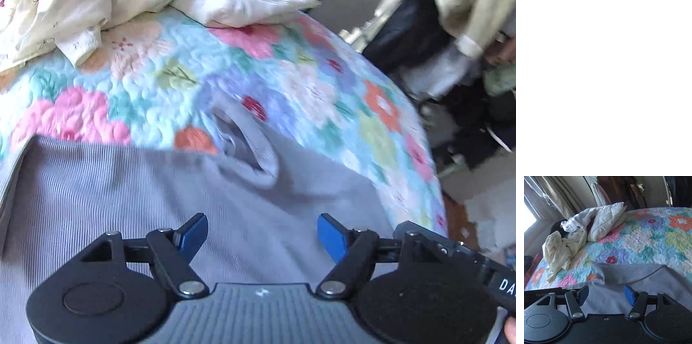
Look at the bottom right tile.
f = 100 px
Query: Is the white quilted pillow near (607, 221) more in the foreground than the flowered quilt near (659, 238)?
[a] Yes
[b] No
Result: b
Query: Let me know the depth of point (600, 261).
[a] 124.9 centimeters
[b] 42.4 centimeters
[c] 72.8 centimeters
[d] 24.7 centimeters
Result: b
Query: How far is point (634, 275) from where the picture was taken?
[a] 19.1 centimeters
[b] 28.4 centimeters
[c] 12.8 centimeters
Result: b
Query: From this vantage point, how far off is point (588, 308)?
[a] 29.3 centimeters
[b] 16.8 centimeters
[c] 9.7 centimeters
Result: a
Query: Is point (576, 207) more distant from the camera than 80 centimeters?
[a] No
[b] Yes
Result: b
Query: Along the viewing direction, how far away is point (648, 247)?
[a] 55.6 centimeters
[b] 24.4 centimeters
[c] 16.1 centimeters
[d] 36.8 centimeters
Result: d
